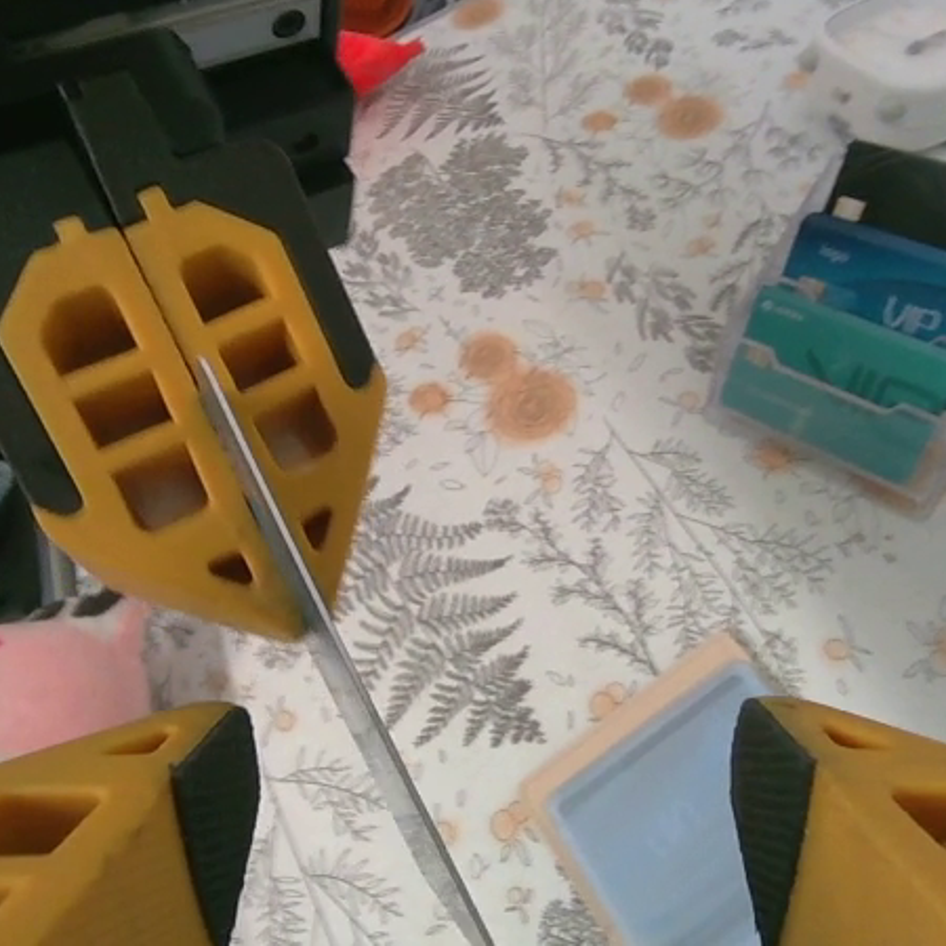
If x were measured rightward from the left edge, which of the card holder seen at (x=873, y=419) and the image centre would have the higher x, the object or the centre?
the object

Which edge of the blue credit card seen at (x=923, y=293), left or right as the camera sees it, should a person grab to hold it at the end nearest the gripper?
left

